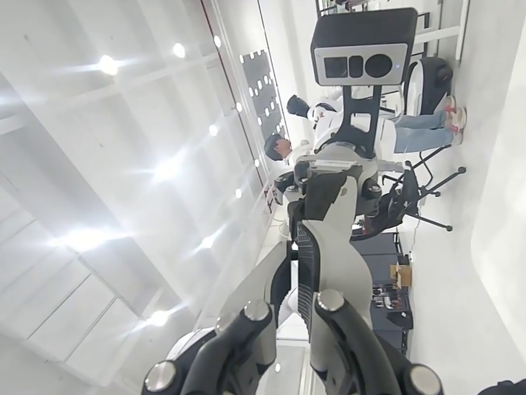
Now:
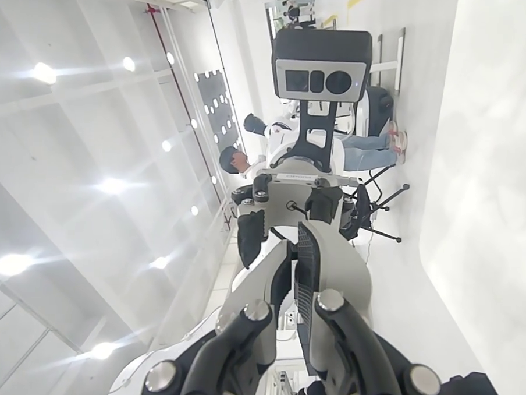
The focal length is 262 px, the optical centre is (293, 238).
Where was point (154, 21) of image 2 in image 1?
[202, 4]
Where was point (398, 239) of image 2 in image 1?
[449, 228]
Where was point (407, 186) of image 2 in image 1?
[462, 169]
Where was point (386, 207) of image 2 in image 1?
[436, 192]
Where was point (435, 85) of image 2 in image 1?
[506, 52]
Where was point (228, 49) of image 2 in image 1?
[273, 27]
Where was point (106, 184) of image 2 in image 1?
[161, 169]
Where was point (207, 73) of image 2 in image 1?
[252, 54]
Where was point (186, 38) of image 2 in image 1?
[232, 19]
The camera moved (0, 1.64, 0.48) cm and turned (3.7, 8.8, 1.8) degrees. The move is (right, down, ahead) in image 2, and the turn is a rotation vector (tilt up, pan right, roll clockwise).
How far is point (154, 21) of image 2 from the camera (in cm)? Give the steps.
Match in image 1: (202, 4)
Lens distortion: small
With the camera's turn undone = (202, 4) rotated by (-3.7, -8.8, -1.8) degrees = (153, 22)
Parallax in x = 153 - 154 = -1 px, too small to triangulate
Depth ≈ 552.3 cm
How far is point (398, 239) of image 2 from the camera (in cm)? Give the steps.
Match in image 1: (449, 228)
Lens distortion: small
With the camera's turn undone = (449, 228) rotated by (-3.7, -8.8, -1.8) degrees = (398, 241)
Parallax in y = 241 - 239 = 2 px, too small to triangulate
Depth ≈ 272.2 cm
